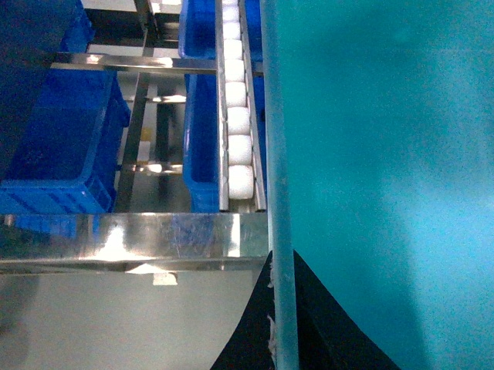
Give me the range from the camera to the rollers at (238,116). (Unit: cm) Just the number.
33.3
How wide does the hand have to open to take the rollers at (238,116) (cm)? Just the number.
2.2
